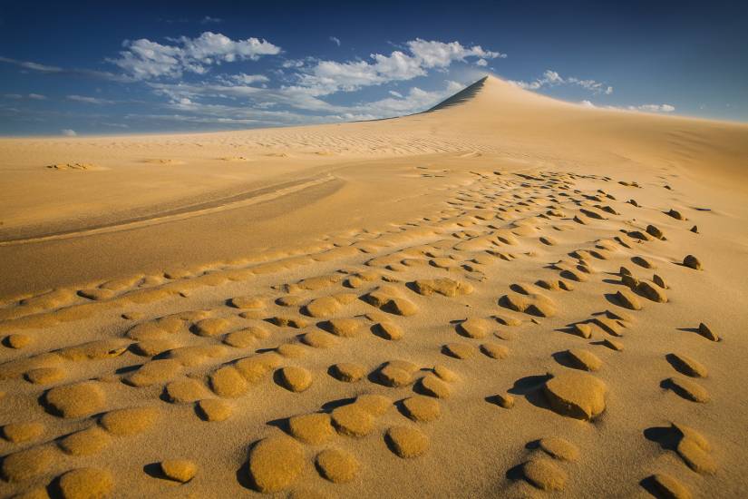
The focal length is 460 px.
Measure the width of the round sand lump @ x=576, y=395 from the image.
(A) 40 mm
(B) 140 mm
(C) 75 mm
B

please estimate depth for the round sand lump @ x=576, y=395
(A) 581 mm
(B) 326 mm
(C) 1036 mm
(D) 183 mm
C

